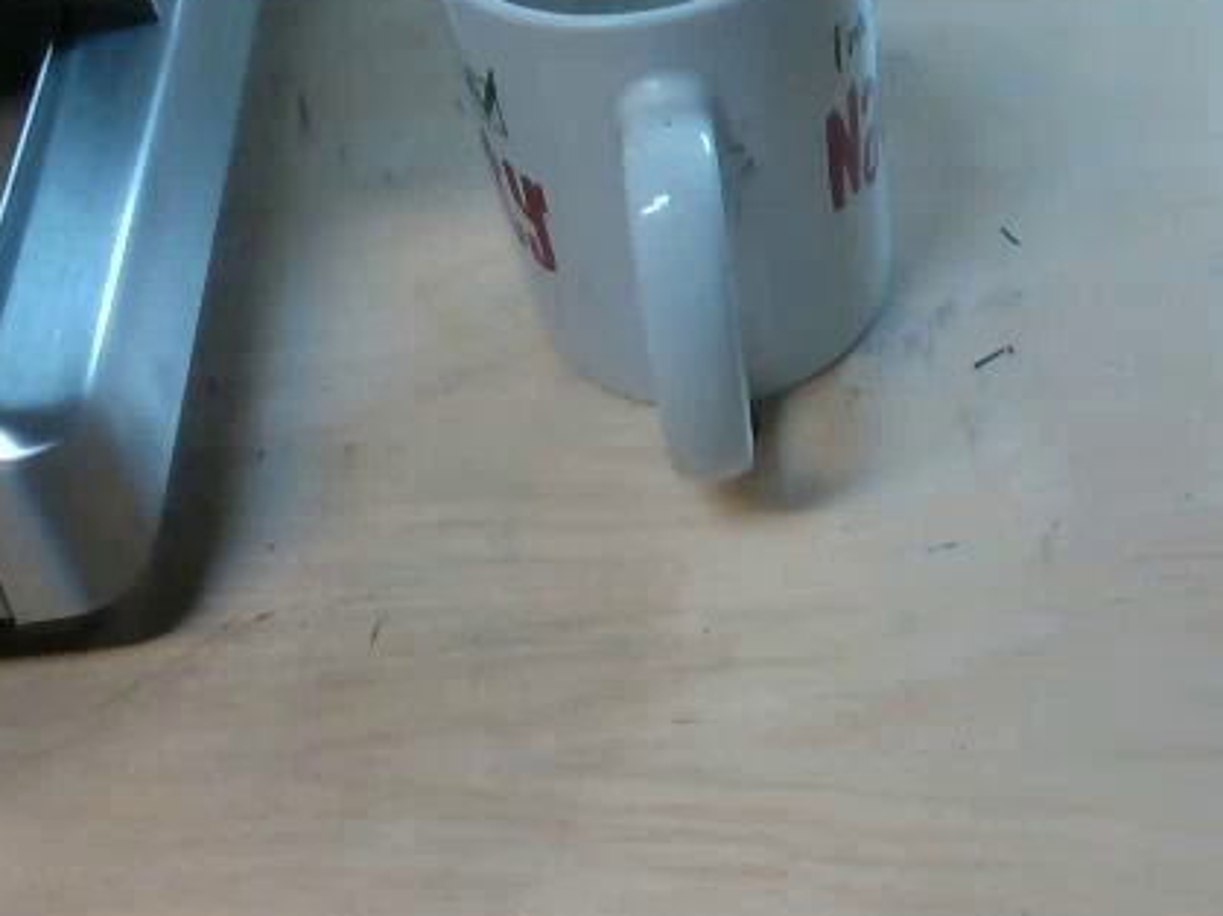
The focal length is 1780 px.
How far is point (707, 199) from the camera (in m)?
0.305
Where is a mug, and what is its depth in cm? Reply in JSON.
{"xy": [684, 182], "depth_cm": 30.5}
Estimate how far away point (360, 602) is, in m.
0.360
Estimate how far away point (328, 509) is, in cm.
37.5
